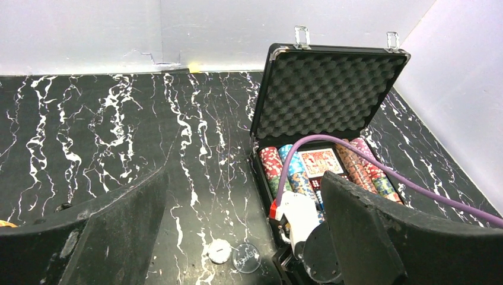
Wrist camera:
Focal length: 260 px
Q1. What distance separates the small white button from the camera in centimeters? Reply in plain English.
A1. About 43.2 cm.

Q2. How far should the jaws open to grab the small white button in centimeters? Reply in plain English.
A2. Around 3.9 cm across.

